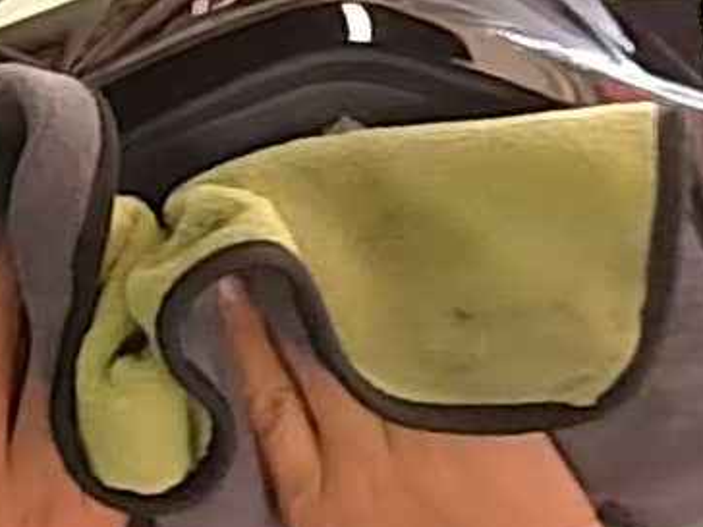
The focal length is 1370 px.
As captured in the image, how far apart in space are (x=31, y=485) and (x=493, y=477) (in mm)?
135

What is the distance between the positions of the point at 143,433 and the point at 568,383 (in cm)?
12.2

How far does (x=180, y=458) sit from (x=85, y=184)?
0.267ft

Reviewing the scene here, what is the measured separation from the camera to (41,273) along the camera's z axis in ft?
1.191

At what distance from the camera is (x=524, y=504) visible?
16.28 inches

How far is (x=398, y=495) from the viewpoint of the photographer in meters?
0.404

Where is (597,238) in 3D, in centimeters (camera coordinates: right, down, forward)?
(6.8, -0.7, 38.2)

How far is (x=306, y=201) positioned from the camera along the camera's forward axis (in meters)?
0.385

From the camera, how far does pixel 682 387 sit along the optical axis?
0.414 m

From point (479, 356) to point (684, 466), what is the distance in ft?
0.270

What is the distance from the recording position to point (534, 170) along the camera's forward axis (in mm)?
377

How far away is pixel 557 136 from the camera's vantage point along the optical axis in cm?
37.6

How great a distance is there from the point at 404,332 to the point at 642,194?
76mm

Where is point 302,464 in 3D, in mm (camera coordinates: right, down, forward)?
(-15, 59, 406)

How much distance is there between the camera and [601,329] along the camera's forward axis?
39.2cm

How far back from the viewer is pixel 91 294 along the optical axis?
0.366m

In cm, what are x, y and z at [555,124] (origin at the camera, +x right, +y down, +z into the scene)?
(5.5, -3.8, 37.7)
